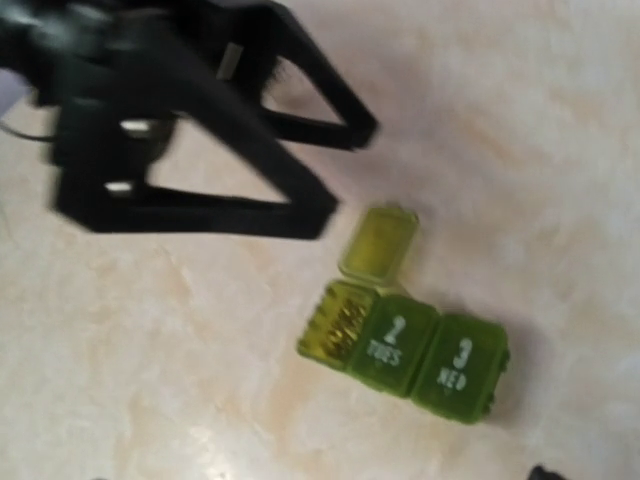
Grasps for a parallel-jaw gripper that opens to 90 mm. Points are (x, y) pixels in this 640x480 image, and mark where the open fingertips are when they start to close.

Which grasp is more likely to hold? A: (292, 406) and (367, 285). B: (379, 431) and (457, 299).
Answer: B

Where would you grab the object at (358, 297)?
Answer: [[291, 378], [455, 297]]

